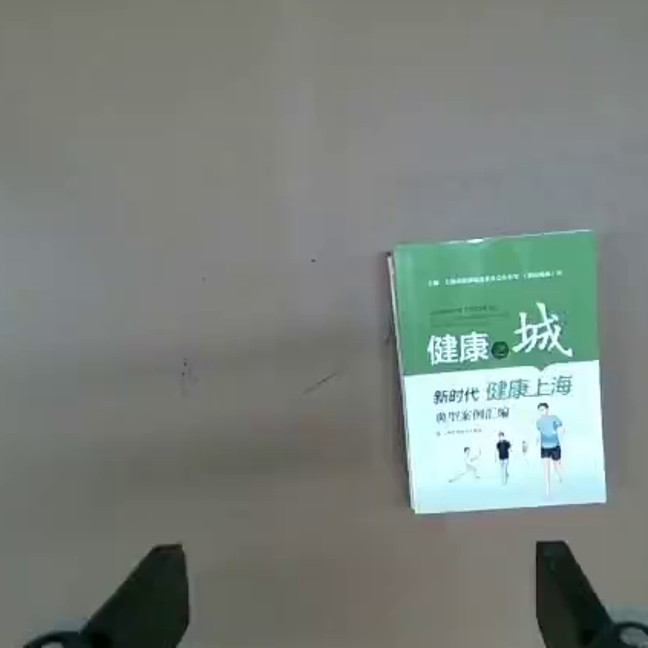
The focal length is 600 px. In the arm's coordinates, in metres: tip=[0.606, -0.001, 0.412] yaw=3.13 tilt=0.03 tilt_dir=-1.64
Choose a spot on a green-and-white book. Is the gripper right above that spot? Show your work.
Green-and-white book: at (500, 374)
Spot straight below the gripper: (390, 359)
Offset right in the image ≈ 0.096 m
Offset up in the image ≈ -0.010 m
Image right, in the arm's axes = (cos(yaw), sin(yaw)) = (cos(3.13), sin(3.13)) = (-1.000, 0.012)
Image up, in the arm's axes = (-sin(yaw), cos(yaw)) = (-0.012, -1.000)
Move = offset right × image right + offset up × image up = 0.096 × (-1.000, 0.012) + (-0.010) × (-0.012, -1.000) = (-0.096, 0.011) m
Target = tip + move = (0.606, -0.001) + (-0.096, 0.011) = (0.510, 0.010) m
Distance to move = √((-0.096)² + 0.011²) = 0.097 m
Lined up (within 0.02 m)? 0.097 ≥ 0.02, so no
